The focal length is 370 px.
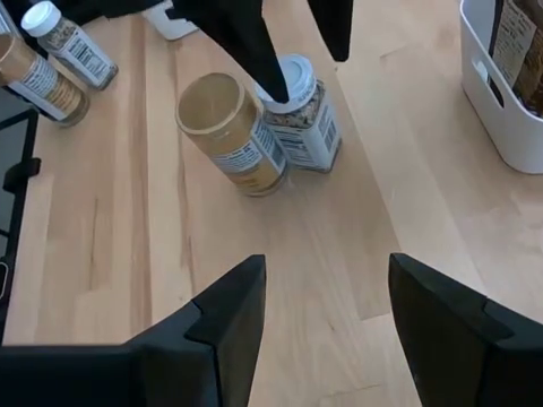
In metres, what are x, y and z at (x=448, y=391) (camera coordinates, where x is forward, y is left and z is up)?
(0.069, -0.035, -0.037)

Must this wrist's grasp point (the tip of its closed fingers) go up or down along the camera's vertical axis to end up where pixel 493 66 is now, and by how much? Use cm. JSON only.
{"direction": "up", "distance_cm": 11.2}

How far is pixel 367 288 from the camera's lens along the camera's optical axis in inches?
11.27

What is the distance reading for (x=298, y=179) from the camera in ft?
1.151

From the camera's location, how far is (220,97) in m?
0.279

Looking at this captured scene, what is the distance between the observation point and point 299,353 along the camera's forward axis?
0.285 m

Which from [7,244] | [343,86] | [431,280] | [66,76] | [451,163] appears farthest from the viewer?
[66,76]

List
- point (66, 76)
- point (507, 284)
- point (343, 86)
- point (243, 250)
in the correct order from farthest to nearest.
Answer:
point (66, 76) > point (343, 86) > point (243, 250) > point (507, 284)

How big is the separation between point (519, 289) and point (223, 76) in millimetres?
268

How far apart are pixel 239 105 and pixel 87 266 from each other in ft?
0.851

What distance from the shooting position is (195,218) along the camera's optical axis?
1.228 ft

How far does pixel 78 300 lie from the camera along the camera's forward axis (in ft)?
1.262

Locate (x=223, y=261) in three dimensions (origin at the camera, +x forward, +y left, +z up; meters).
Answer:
(0.343, 0.044, -0.054)

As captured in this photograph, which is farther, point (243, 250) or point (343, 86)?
point (343, 86)

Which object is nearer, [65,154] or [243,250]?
[243,250]

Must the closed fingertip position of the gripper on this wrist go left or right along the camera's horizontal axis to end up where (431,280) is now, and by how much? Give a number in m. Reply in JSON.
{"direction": "right", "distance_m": 0.020}

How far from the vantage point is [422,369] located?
8.1 cm

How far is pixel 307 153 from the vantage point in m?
0.315

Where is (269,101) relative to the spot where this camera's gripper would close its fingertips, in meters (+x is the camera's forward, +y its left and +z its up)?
(0.154, 0.018, 0.093)

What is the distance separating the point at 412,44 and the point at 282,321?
0.992 ft

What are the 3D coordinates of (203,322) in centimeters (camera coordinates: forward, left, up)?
(6.5, 1.2, -2.1)

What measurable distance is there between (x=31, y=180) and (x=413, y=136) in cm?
47.8

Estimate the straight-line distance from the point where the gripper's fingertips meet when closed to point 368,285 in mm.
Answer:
194

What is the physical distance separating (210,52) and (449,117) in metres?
0.307

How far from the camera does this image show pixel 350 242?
0.307 m

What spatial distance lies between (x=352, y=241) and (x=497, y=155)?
0.459 feet

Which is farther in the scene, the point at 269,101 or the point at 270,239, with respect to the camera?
the point at 270,239
